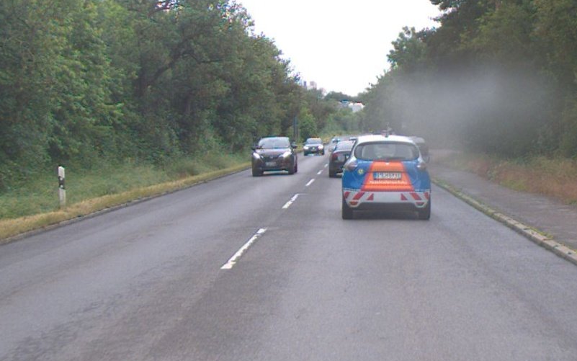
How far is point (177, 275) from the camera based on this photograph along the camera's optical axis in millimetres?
13548

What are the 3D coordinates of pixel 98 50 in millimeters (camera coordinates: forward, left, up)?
(41948, 6732, 4410)

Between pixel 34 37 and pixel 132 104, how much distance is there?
1967 cm

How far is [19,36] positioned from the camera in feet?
104

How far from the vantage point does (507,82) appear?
5100 centimetres

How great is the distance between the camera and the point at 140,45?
5123cm

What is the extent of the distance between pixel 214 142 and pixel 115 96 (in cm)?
2759

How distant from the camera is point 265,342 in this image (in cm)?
880

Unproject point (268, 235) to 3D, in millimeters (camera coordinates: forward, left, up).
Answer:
(18375, 303, -812)

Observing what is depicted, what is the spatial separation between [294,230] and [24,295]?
7326 millimetres

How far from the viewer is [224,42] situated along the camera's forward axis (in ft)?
177

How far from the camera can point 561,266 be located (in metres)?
13.8

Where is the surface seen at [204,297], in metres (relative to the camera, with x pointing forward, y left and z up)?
(11.28, 0.80, -1.07)

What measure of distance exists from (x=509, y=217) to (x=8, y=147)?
1571 cm

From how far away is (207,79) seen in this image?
2617 inches

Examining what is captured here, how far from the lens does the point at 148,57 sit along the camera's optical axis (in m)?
51.2
